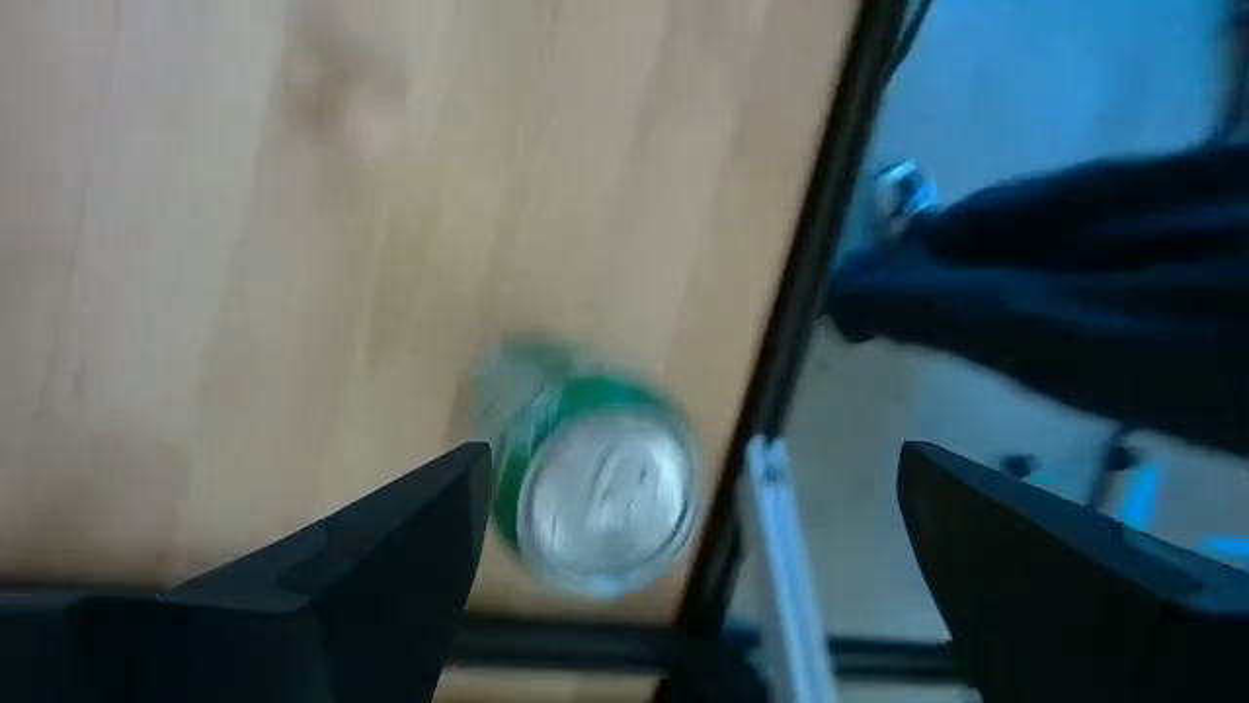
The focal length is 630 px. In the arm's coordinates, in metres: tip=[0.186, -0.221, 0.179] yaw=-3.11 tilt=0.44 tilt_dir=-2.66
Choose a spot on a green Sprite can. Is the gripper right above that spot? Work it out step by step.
Green Sprite can: pixel (588, 432)
Where the gripper would land: (488, 337)
Offset right in the image ≈ 0.007 m
Offset up in the image ≈ -0.013 m
Image right, in the arm's axes = (cos(yaw), sin(yaw)) = (cos(-3.11), sin(-3.11)) = (-1.000, -0.032)
Image up, in the arm's axes = (-sin(yaw), cos(yaw)) = (0.032, -1.000)
Move = offset right × image right + offset up × image up = 0.007 × (-1.000, -0.032) + (-0.013) × (0.032, -1.000) = (-0.007, 0.013) m
Target = tip + move = (0.186, -0.221) + (-0.007, 0.013) = (0.179, -0.208) m
Length of the move = √((-0.007)² + 0.013²) = 0.015 m
Lined up (within 0.02 m)? 0.015 < 0.02, so yes
